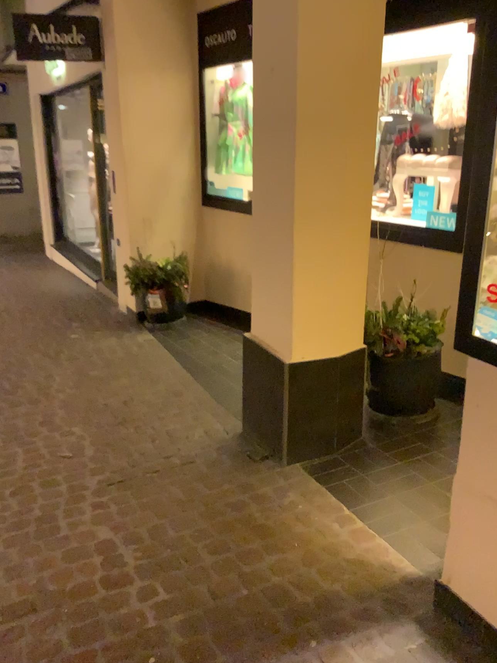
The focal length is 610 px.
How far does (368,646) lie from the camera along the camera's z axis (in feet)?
5.70

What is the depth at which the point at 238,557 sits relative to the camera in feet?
7.08

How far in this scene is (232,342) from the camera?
4.81 m

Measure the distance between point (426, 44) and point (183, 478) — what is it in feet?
9.90

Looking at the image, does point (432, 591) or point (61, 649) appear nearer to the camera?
point (61, 649)

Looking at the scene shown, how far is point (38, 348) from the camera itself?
4.83 meters

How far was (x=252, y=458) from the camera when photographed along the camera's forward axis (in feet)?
9.52

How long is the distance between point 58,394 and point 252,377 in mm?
1491

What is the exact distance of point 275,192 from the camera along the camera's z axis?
2.67 metres

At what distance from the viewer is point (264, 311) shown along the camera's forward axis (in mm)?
2886

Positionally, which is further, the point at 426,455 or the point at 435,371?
the point at 435,371

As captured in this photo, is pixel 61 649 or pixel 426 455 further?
pixel 426 455

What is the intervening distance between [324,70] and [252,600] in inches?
75.0

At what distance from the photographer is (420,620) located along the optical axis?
1.82 m

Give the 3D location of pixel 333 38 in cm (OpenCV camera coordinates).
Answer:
(32, -110, 233)

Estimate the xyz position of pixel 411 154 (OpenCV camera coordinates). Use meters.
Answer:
(0.94, -1.02, 3.55)

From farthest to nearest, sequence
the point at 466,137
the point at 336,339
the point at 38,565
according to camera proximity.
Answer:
the point at 336,339, the point at 38,565, the point at 466,137

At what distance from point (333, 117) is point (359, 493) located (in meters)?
1.51

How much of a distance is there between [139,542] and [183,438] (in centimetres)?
93

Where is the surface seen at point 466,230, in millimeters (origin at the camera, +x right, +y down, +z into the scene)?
(562, -261, 1587)

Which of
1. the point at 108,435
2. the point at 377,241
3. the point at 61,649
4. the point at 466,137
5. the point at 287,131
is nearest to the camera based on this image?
the point at 466,137

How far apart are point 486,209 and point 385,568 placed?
1.23 metres

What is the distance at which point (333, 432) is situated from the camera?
2831mm
